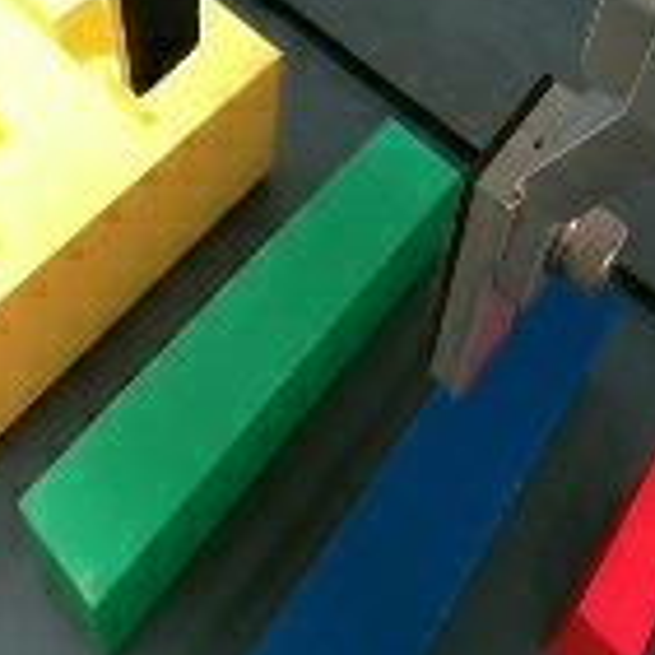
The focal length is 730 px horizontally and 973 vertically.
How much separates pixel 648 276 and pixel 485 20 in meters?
0.118

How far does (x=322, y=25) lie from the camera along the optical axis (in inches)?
15.49

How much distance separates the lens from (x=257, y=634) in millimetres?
247

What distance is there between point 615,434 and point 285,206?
0.160 m

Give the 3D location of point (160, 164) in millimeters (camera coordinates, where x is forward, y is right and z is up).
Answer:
(272, -64, 47)

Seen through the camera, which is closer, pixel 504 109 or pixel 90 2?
pixel 90 2

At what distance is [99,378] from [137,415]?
0.178 feet

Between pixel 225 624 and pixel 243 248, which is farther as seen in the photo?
pixel 243 248

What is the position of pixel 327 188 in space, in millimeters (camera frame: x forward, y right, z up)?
(299, -1, 43)

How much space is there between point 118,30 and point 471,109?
0.246 meters

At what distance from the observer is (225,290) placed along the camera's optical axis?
0.875 ft

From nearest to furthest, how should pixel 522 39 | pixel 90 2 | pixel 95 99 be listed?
pixel 95 99 < pixel 90 2 < pixel 522 39

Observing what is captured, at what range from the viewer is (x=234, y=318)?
0.859ft

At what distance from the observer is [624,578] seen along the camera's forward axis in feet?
0.803

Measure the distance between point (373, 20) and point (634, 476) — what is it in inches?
8.22

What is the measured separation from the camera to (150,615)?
24.3 cm

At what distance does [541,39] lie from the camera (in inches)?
13.86

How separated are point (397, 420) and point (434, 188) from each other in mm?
75

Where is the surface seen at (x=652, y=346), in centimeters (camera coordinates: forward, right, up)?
(33.5, 14.3, -0.6)

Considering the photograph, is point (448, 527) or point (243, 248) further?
point (243, 248)

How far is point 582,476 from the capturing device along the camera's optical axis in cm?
29.7

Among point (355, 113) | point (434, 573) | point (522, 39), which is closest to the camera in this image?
point (434, 573)

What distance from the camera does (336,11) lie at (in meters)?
0.391
